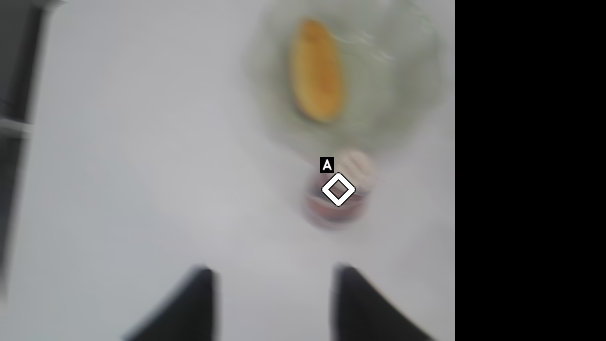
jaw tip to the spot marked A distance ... 21 cm
